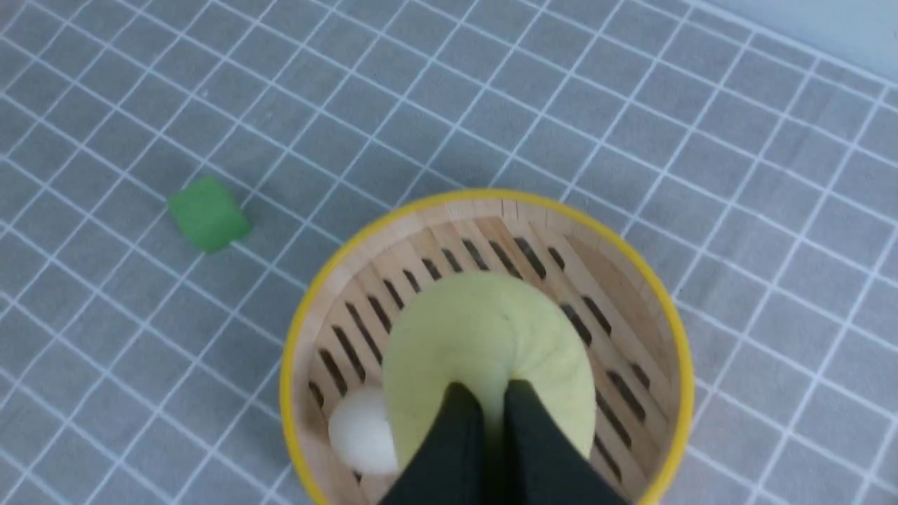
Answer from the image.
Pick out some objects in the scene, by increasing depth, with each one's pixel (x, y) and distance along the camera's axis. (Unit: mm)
- white egg: [360, 435]; 355 mm
- round wooden basket: [632, 332]; 380 mm
- green cube: [204, 212]; 440 mm

